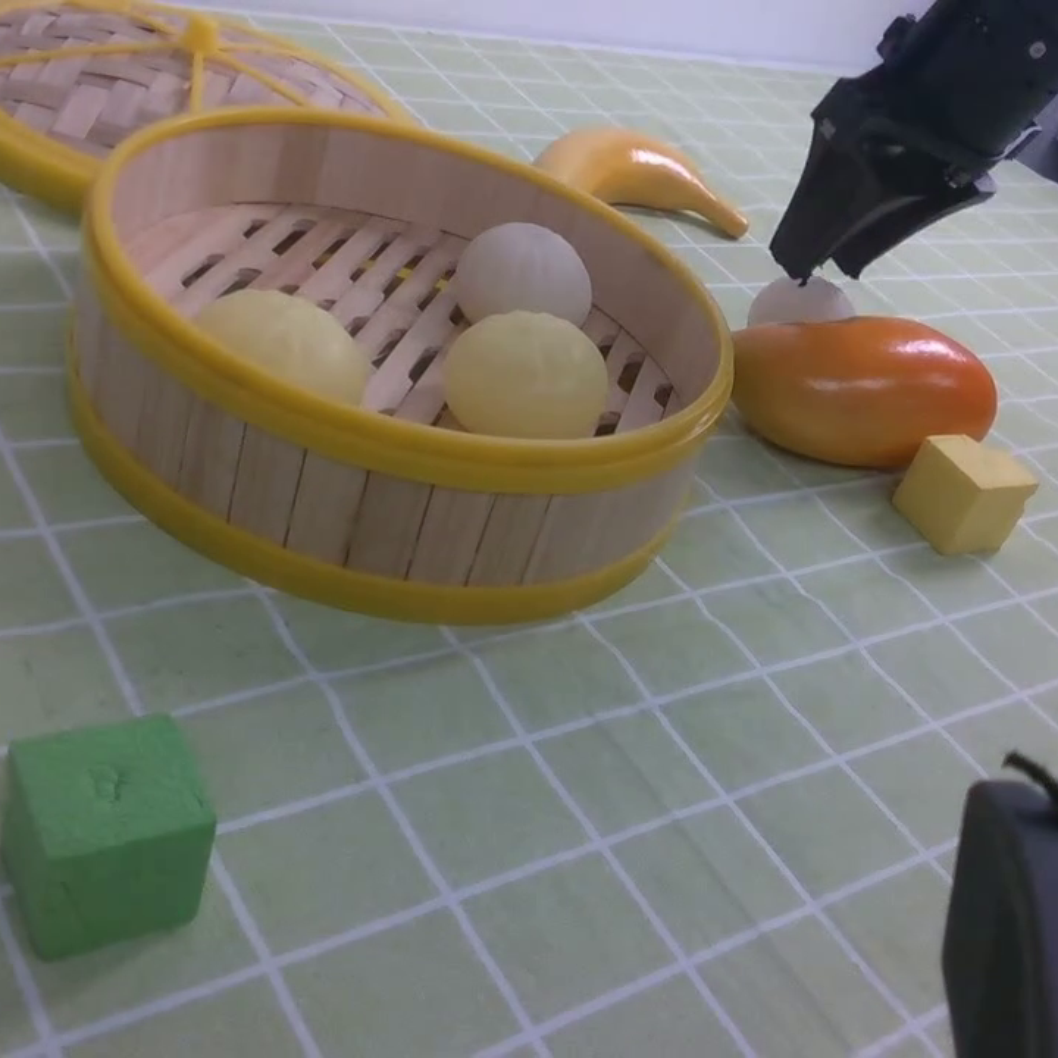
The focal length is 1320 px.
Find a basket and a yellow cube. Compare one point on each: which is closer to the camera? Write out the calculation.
Basket: at (407, 519), depth ≈ 38.1 cm
Yellow cube: at (961, 494), depth ≈ 52.1 cm
Comparison: 38.1 < 52.1
Closer: basket
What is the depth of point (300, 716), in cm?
35.9
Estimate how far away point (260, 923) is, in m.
0.305
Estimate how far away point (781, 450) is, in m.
0.558
